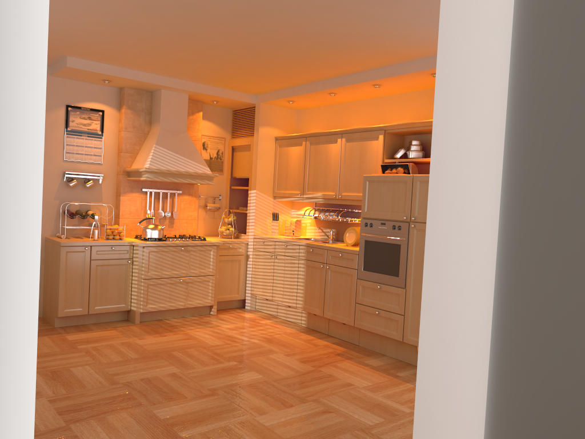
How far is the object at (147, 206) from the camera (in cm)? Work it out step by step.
Opposite edges: (147, 190), (148, 217)
True size ≈ 32.0 cm
Size in pixels = √((148 - 147)² + (217 - 190)²) = 27 px
Focal length ≈ 510 px
Depth = focal length · true size / size in pixels = 510 · 32.0 / 27 = 604.4 cm
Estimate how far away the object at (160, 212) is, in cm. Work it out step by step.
Opposite edges: (162, 192), (158, 217)
True size ≈ 30.2 cm
Size in pixels = √((162 - 158)² + (217 - 192)²) = 25 px
Depth = focal length · true size / size in pixels = 510 · 30.2 / 25 = 616.1 cm
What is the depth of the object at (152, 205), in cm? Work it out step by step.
Opposite edges: (152, 190), (152, 216)
True size ≈ 30.9 cm
Size in pixels = 216 - 190 = 26 px
Depth = focal length · true size / size in pixels = 510 · 30.9 / 26 = 606.1 cm
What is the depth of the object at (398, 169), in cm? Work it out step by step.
Opposite edges: (378, 168), (417, 169)
True size ≈ 38.1 cm
Size in pixels = √((417 - 378)² + (169 - 168)²) = 39 px
Depth = focal length · true size / size in pixels = 510 · 38.1 / 39 = 498.2 cm
